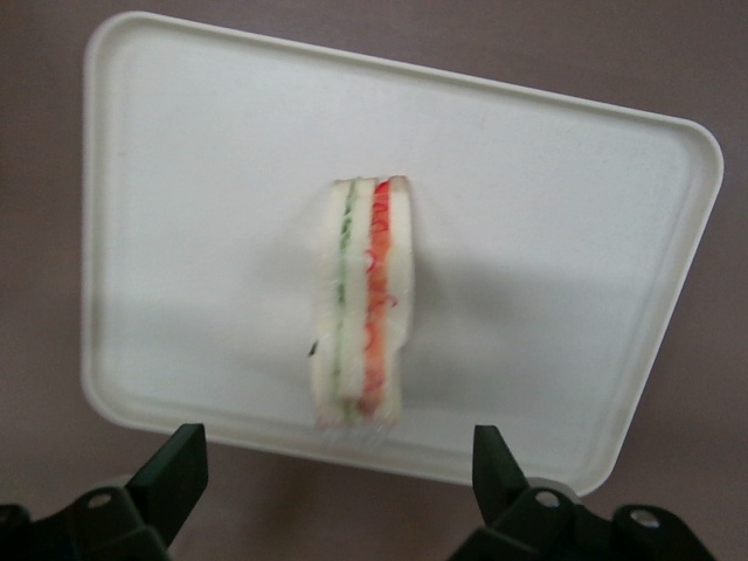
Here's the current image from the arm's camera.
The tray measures 274 millimeters across.
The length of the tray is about 392 millimeters.
